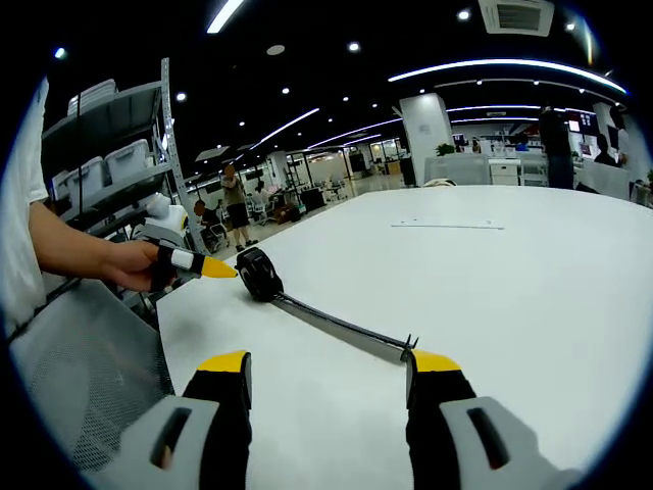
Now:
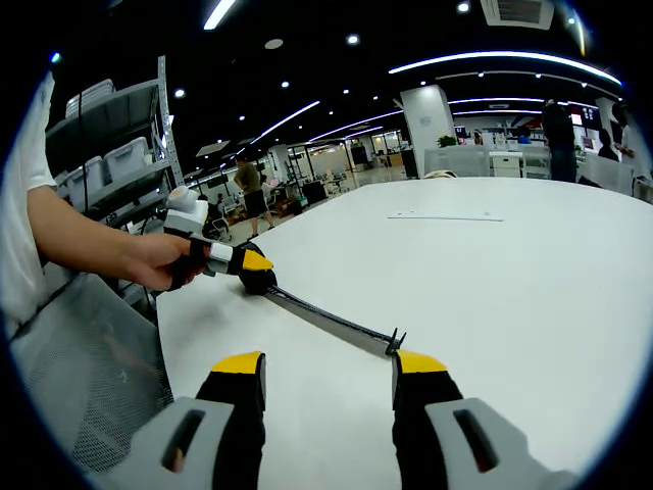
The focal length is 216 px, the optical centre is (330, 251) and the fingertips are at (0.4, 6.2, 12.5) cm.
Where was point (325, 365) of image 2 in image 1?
[338, 372]
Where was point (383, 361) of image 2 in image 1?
[397, 367]
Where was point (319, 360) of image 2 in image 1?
[331, 367]
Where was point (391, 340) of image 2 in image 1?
[405, 346]
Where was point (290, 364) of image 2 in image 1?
[298, 370]
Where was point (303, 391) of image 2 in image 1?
[314, 397]
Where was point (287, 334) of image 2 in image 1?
[295, 340]
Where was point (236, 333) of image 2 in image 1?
[241, 339]
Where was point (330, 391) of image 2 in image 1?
[342, 397]
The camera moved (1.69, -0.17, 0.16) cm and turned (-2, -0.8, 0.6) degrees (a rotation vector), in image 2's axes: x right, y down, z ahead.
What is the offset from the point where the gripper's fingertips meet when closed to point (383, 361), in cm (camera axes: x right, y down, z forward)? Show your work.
In image 1: (397, 367)
Lens distortion: too large to triangulate
Depth ≈ 17.7 cm
Right of the camera ≈ 4.9 cm
Down from the camera ≈ 10.1 cm
From the fingertips = (right, down, depth) − fingertips = (4.9, 10.1, 17.7) − (0.4, 6.2, 12.5) = (4.5, 3.9, 5.2) cm
Between the fingers? no
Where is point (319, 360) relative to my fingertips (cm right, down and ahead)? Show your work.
In image 1: (331, 367)
Lens distortion: too large to triangulate
Depth ≈ 19.8 cm
Right of the camera ≈ -1.0 cm
Down from the camera ≈ 11.0 cm
From the fingertips = (right, down, depth) − fingertips = (-1.0, 11.0, 19.8) − (0.4, 6.2, 12.5) = (-1.4, 4.8, 7.3) cm
Between the fingers? no
